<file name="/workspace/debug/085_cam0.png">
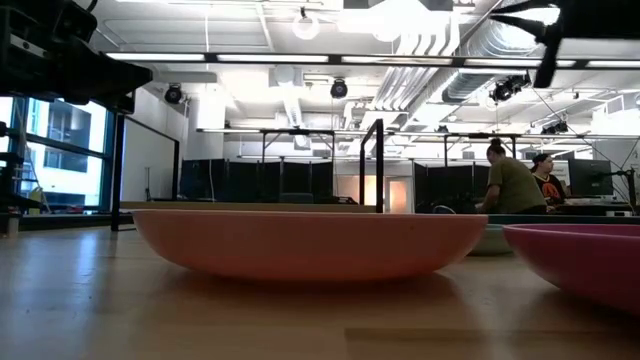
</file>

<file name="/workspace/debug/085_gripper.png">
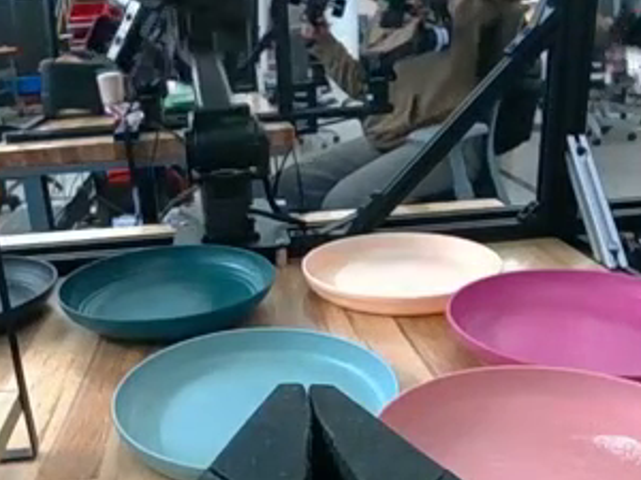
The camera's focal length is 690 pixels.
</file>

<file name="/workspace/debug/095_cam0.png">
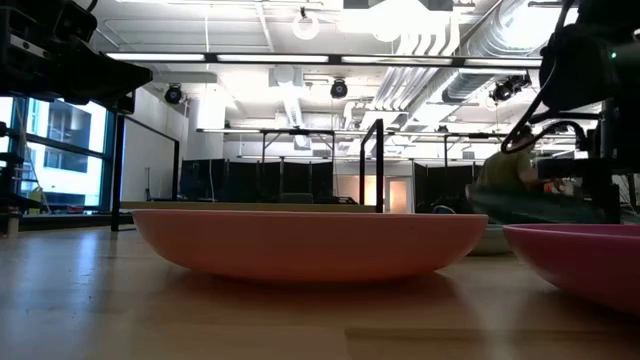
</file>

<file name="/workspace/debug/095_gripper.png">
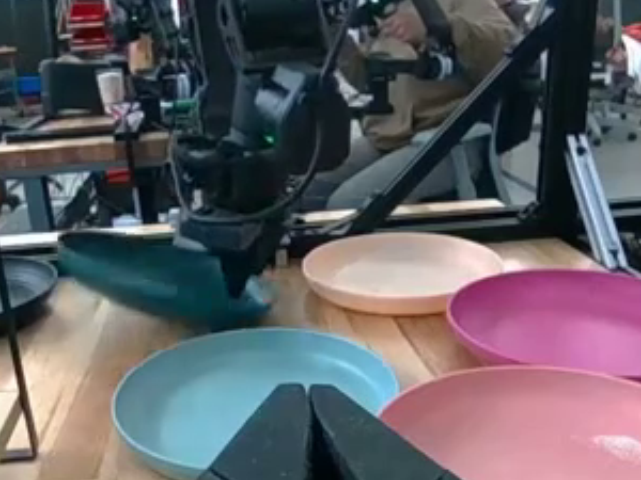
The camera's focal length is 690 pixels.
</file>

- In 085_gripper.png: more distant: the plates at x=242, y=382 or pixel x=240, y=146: Pixel x=240, y=146.
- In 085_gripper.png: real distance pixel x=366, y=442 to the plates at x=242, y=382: 423 millimetres.
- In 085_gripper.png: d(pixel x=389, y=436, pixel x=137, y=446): 341 millimetres.
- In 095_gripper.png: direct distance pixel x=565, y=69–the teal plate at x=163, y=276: 470 millimetres.
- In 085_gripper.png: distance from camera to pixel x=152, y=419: 441 millimetres.
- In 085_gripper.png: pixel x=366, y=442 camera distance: 81 millimetres.
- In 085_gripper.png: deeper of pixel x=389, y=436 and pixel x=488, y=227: Pixel x=488, y=227.
